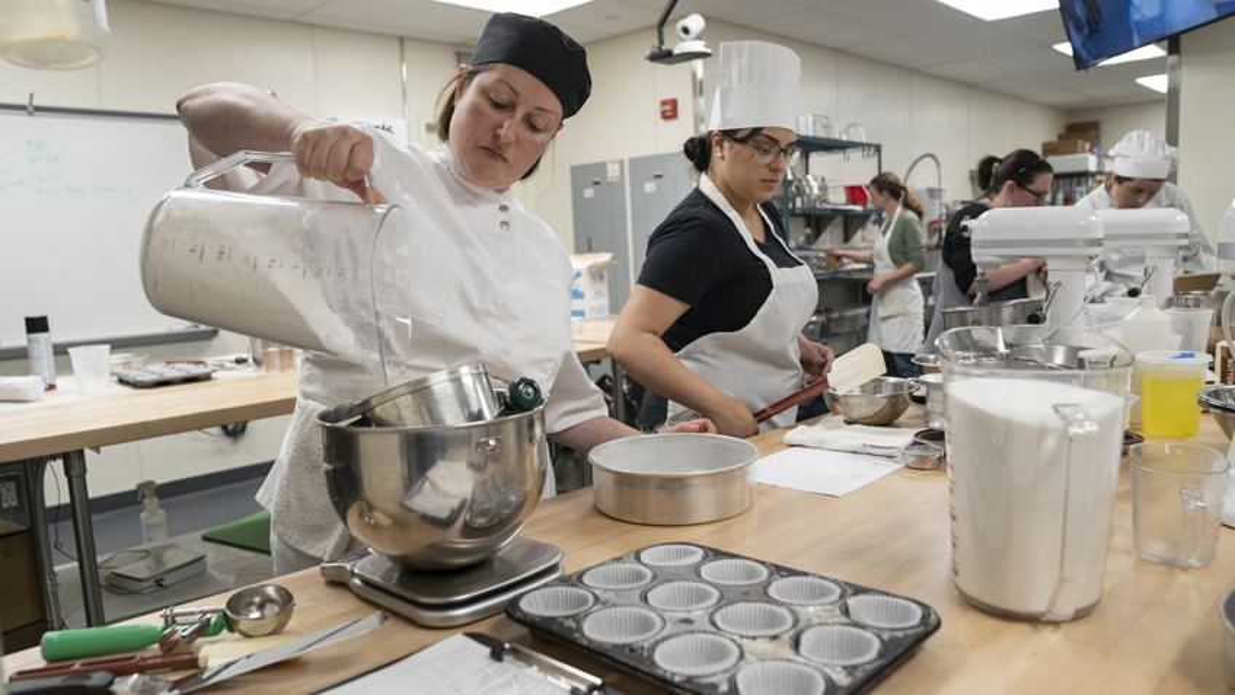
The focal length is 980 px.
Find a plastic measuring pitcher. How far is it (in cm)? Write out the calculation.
Position in the image: (1033, 464)
Opposite edges: (1033, 327), (1033, 618)
Span in the image = 618 - 327 = 291 px
Actual span: about 24.9 cm
Distance = focal length * actual span / span in the image = 980 * 24.9 / 291 = 83.9 cm
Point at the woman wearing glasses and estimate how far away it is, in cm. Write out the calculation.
Position in the image: (728, 265)
Opposite edges: (717, 429), (760, 44)
Span in the image = sqrt((760 - 717)^2 + (429 - 44)^2) = 387 px
Actual span: about 78.8 cm
Distance = focal length * actual span / span in the image = 980 * 78.8 / 387 = 199.5 cm
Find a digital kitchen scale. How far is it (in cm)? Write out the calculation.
Position in the image: (449, 584)
Opposite edges: (326, 579), (559, 576)
Span in the image = sqrt((559 - 326)^2 + (579 - 576)^2) = 233 px
Actual span: about 22.2 cm
Distance = focal length * actual span / span in the image = 980 * 22.2 / 233 = 93.4 cm
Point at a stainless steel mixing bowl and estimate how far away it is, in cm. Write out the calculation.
Position in the image: (434, 485)
Opposite edges: (326, 483), (542, 485)
Span in the image = sqrt((542 - 326)^2 + (485 - 483)^2) = 216 px
Actual span: about 19.2 cm
Distance = focal length * actual span / span in the image = 980 * 19.2 / 216 = 87.1 cm
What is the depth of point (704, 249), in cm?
189.4
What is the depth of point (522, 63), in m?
1.346
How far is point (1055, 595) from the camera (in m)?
0.845
